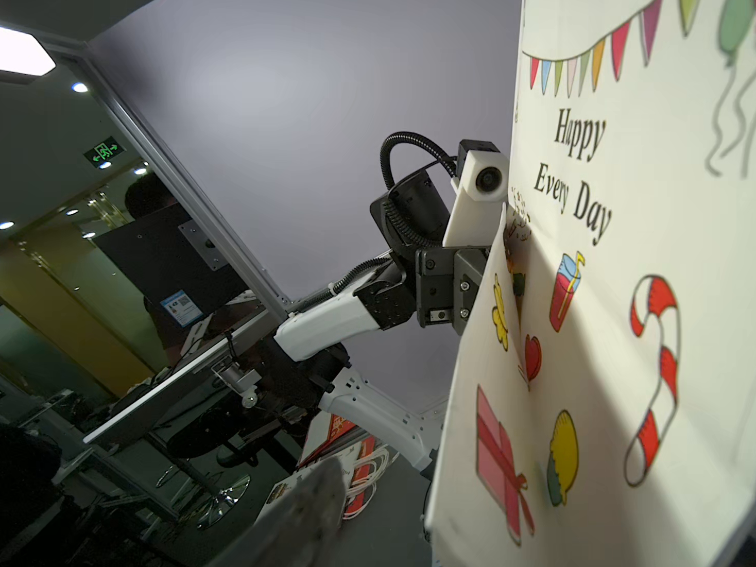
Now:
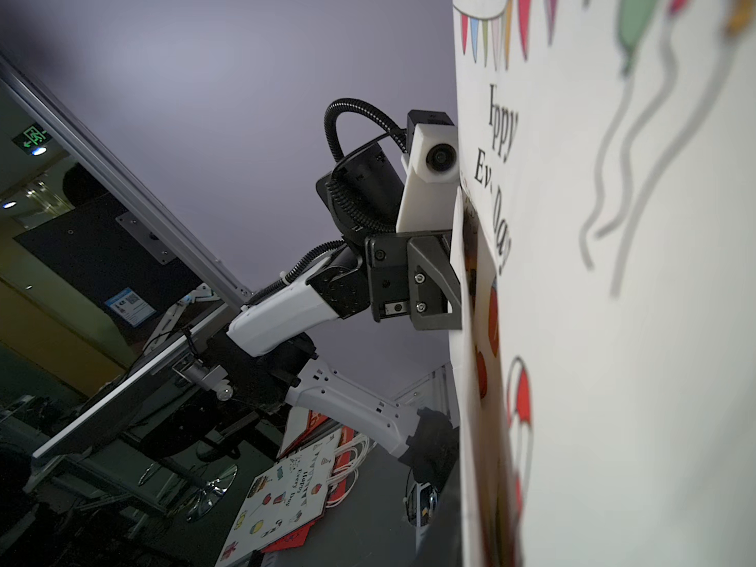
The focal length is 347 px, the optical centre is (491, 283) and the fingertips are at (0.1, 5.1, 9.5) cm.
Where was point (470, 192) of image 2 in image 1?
[526, 202]
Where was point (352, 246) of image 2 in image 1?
[399, 261]
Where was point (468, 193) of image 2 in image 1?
[519, 206]
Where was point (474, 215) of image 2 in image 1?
[523, 224]
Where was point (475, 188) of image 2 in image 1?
[534, 197]
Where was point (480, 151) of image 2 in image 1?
[543, 164]
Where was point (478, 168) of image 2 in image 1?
[538, 179]
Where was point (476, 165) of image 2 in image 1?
[536, 177]
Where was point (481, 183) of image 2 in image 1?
[542, 191]
